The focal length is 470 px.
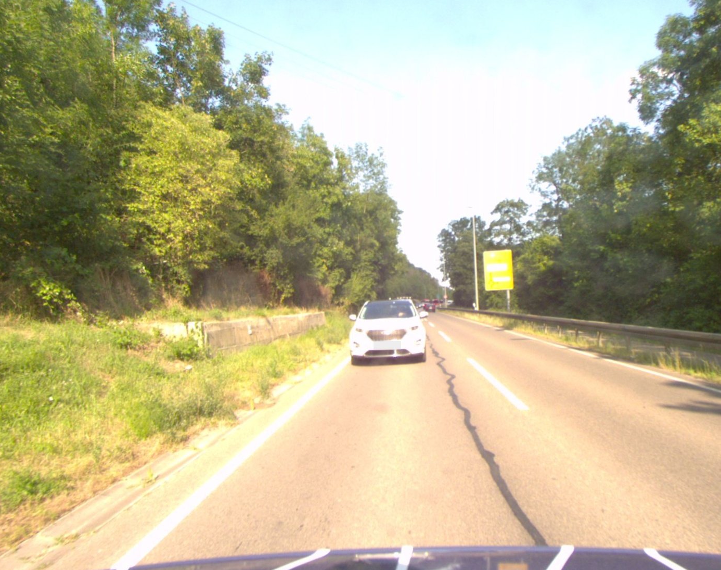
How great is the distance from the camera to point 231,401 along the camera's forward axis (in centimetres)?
814

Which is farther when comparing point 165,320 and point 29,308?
point 165,320

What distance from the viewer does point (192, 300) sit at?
16.2m

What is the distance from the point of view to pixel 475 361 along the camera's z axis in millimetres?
12419

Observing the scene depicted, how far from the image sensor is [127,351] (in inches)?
368

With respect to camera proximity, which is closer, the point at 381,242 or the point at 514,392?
the point at 514,392

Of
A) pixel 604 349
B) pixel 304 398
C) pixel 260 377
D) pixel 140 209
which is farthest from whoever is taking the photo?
pixel 140 209

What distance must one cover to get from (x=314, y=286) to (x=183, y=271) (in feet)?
47.2

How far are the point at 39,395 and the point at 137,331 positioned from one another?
4.38m

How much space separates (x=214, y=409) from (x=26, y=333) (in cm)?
496

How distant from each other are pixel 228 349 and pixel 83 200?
15.3 ft

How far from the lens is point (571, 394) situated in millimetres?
7701

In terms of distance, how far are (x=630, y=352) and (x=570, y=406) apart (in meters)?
6.83

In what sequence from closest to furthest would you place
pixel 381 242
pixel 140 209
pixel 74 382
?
pixel 74 382, pixel 140 209, pixel 381 242

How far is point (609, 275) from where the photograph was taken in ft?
71.9

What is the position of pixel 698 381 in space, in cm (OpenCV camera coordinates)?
(635, 179, 816)

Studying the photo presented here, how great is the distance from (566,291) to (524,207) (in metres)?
37.5

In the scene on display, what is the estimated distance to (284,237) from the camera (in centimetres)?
2170

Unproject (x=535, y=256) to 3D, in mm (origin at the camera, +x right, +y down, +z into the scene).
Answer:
(12031, -1888, 31165)

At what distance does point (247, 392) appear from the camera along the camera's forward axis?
9.05 metres

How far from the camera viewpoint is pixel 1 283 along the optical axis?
9.53m

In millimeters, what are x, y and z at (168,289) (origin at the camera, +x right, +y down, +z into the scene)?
(-5561, 170, 14733)

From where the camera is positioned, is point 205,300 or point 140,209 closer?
point 140,209
